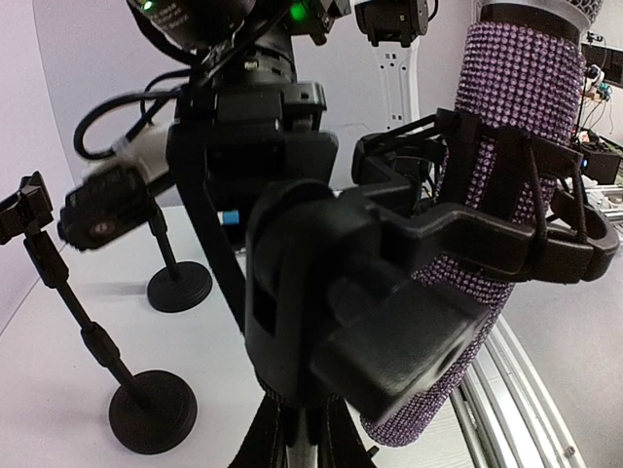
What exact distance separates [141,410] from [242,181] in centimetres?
32.5

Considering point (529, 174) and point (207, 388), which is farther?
point (207, 388)

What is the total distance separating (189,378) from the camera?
363 millimetres

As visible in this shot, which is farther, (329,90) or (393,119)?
(329,90)

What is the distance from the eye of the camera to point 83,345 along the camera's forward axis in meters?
0.402

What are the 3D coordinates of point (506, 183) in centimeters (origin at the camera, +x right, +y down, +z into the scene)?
(5.6, -1.2, 7.9)

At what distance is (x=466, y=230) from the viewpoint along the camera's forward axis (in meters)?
0.069

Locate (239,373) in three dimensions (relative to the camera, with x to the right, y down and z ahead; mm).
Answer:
(-75, 175, 369)

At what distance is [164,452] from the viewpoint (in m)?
0.277

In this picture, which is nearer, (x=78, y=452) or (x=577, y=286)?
(x=78, y=452)

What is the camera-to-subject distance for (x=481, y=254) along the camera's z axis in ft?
0.233

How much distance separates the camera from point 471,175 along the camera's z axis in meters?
0.087

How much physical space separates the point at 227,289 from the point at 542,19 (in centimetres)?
13.3

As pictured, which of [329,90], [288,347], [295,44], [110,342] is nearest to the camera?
[288,347]

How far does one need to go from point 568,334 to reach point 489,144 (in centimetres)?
44.2

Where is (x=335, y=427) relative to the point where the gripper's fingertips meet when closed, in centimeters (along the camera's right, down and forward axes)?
(0.8, -0.6, -2.4)

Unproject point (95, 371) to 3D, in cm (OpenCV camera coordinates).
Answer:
(-28.1, 19.6, 36.4)

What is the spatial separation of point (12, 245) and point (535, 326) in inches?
36.68

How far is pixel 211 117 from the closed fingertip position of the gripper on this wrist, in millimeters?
106

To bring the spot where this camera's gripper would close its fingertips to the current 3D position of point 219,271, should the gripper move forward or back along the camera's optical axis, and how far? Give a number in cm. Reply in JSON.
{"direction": "forward", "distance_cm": 2.1}

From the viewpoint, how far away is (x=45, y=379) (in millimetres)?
343

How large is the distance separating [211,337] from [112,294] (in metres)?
0.222

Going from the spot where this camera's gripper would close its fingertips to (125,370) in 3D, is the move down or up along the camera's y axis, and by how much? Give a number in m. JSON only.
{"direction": "down", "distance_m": 0.086}

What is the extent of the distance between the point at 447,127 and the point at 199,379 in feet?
1.262

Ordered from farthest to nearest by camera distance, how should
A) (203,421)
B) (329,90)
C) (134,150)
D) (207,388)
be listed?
(329,90) > (207,388) > (203,421) > (134,150)

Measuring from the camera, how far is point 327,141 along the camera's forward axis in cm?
12.3

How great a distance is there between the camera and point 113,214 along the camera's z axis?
140 millimetres
